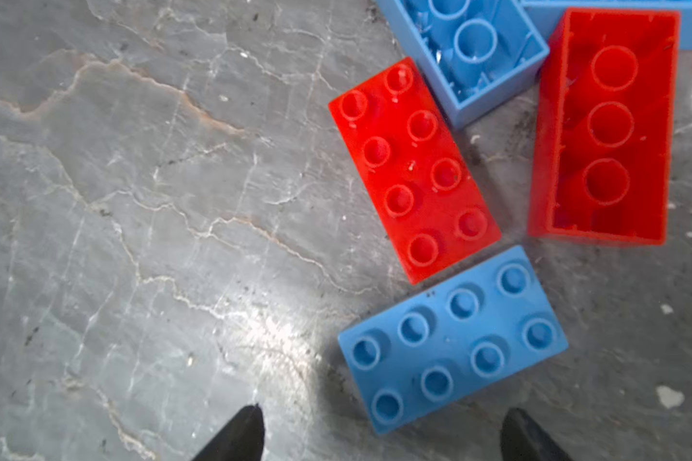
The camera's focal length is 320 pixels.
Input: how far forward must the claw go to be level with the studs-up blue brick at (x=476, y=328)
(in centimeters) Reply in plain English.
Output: Along the tool axis, the studs-up blue brick at (x=476, y=328) sits beyond the tool tip by 1.4 cm.
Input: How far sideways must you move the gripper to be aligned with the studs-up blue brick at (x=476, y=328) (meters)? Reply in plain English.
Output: With respect to the gripper tips, the lateral displacement of the studs-up blue brick at (x=476, y=328) is 0.029 m right.
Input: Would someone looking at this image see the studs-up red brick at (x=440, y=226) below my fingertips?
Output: No.
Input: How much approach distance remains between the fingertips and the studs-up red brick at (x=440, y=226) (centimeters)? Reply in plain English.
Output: Along the tool axis, the studs-up red brick at (x=440, y=226) sits beyond the tool tip by 3.0 cm.
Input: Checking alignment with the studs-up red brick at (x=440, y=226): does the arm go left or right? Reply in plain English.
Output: To grasp the studs-up red brick at (x=440, y=226), the jaws have to slide right.
